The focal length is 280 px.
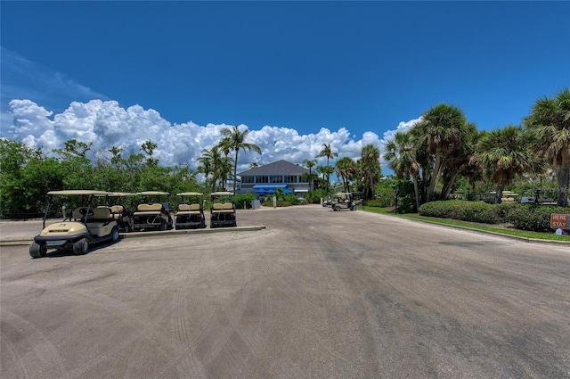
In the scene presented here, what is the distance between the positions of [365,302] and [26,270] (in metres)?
8.77

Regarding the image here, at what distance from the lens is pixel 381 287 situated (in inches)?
208

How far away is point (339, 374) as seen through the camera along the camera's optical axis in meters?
2.77

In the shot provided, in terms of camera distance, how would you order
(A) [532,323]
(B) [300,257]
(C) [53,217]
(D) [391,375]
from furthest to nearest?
(C) [53,217], (B) [300,257], (A) [532,323], (D) [391,375]

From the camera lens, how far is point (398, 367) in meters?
2.86

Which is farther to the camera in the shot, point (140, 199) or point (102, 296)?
point (140, 199)

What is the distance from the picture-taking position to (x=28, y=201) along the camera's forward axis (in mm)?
22344

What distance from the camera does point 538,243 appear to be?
990cm

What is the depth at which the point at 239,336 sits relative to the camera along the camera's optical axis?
11.7 feet

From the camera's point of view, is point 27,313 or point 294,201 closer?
point 27,313

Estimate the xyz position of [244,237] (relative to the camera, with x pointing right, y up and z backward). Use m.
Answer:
(-1.74, -2.07, -11.91)

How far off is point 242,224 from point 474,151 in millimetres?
19109

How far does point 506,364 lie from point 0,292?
347 inches

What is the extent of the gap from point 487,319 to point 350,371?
8.14 feet

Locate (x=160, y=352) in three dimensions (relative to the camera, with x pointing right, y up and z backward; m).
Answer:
(-1.47, -1.93, -3.29)

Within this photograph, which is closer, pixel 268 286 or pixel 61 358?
pixel 61 358

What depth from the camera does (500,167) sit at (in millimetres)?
17031

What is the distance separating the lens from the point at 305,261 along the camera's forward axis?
24.5 ft

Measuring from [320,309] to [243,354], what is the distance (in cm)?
155

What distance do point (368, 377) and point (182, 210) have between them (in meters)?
12.9

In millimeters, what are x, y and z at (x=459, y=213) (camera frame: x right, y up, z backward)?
(10845, -1498, -17281)

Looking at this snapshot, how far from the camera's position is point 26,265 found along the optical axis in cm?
803

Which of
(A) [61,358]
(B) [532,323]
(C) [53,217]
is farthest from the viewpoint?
(C) [53,217]
